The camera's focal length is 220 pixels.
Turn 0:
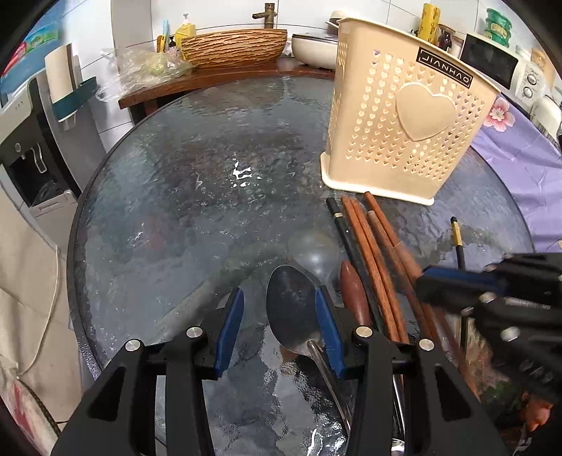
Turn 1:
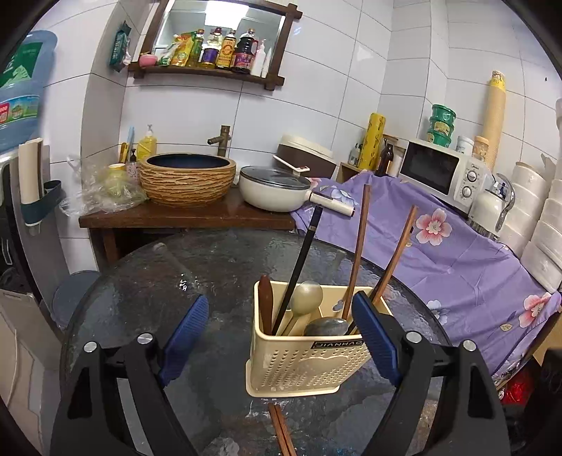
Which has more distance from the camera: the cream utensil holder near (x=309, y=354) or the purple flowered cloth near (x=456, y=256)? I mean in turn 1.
the purple flowered cloth
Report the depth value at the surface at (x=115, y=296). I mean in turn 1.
305 mm
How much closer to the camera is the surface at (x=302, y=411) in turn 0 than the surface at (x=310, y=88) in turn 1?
879 mm
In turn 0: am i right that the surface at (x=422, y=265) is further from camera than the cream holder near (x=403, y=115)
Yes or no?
yes
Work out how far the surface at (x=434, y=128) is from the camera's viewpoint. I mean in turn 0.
125 mm
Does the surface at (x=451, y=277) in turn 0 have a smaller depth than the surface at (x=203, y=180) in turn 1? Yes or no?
yes
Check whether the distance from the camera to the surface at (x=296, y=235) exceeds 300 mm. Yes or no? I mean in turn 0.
no
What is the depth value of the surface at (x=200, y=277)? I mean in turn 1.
420 mm
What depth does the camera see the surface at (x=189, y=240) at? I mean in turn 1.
533 mm
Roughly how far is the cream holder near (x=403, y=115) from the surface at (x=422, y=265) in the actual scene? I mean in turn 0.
125 mm
